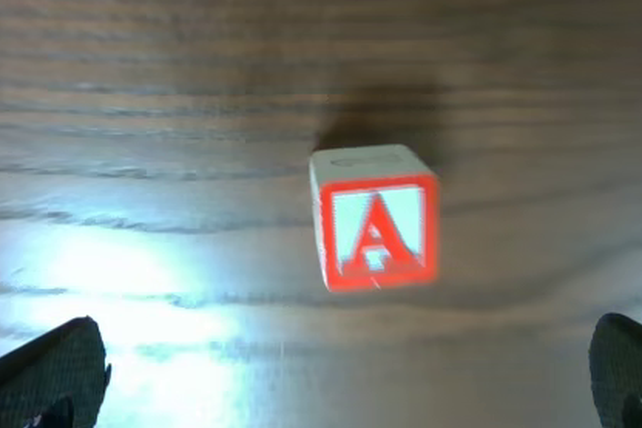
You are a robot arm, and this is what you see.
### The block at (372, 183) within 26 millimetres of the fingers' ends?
no

